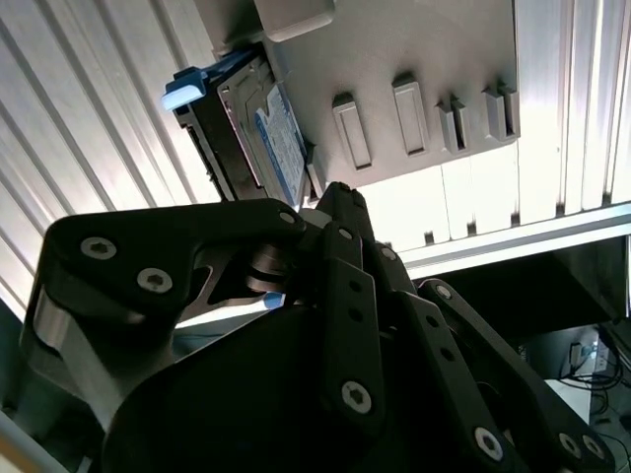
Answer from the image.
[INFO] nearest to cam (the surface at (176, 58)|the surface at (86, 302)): the surface at (86, 302)
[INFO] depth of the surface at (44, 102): 12.2 inches
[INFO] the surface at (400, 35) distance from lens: 10.8 inches
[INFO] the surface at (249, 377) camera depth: 2.7 inches
